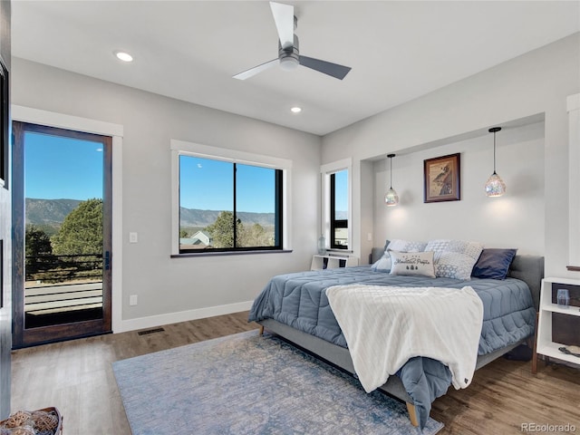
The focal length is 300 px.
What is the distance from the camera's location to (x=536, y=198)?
10.4ft

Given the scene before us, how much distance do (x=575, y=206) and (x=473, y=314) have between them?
4.75ft

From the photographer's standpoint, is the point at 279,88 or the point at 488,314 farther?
the point at 279,88

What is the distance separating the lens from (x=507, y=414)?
6.47 feet

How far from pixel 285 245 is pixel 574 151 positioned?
3.68 m

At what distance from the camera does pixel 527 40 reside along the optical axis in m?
2.75

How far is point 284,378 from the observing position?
2.43 meters

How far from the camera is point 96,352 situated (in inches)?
117

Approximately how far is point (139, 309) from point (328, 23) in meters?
3.67

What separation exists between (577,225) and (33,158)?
5210 millimetres

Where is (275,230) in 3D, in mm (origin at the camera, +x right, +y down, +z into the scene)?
(-241, 226, 5230)

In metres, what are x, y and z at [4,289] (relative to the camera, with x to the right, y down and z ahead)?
(-1.60, 0.40, 1.71)

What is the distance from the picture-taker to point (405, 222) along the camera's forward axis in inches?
177

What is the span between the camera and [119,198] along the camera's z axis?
11.8 feet

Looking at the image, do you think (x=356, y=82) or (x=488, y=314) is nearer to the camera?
(x=488, y=314)

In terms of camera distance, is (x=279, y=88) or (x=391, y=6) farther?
(x=279, y=88)

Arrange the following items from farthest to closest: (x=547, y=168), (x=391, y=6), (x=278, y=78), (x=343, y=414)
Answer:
1. (x=278, y=78)
2. (x=547, y=168)
3. (x=391, y=6)
4. (x=343, y=414)

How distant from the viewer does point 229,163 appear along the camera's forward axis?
4715 mm

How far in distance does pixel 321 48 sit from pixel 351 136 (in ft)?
7.17

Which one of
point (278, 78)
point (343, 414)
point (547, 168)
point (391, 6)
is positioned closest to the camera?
point (343, 414)

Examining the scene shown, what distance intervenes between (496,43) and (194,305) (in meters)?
4.43

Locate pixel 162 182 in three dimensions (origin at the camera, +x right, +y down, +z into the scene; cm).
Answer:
(-163, -45, 391)

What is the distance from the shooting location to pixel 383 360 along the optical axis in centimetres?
197
